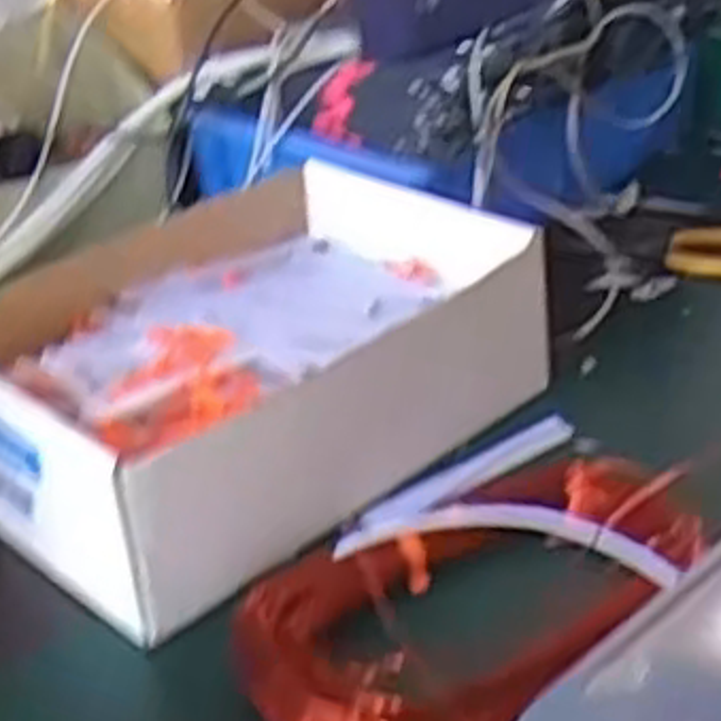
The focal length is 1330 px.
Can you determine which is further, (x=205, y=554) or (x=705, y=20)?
(x=705, y=20)

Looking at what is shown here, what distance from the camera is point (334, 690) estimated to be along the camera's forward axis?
46.1 centimetres

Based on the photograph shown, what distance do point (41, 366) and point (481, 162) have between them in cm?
25.5

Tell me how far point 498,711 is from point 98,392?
0.761ft

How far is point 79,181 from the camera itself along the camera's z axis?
0.768m

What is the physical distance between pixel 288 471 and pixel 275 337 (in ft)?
0.313

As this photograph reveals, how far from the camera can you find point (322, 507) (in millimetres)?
565

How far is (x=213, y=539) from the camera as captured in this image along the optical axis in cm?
52.2

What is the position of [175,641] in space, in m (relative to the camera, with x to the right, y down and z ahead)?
(-0.071, 0.106, 0.520)

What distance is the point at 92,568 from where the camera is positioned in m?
0.531

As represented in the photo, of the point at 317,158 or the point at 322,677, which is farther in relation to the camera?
the point at 317,158

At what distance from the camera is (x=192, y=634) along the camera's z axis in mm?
520

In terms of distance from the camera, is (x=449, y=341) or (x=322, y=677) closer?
(x=322, y=677)

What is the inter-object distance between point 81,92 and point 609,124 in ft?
1.158

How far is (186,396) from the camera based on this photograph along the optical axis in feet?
1.849

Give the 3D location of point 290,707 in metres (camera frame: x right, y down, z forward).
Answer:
(-0.024, 0.115, 0.462)

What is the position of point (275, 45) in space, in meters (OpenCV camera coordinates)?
(-0.053, -0.197, 0.816)

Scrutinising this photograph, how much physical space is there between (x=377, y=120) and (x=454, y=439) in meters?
0.214

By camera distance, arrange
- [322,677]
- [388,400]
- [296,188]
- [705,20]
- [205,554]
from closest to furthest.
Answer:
[322,677], [205,554], [388,400], [296,188], [705,20]

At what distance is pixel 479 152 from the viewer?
2.280 ft

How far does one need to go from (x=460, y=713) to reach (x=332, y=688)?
49 millimetres

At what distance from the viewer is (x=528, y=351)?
0.638 m

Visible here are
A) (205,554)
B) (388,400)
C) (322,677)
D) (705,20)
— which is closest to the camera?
(322,677)
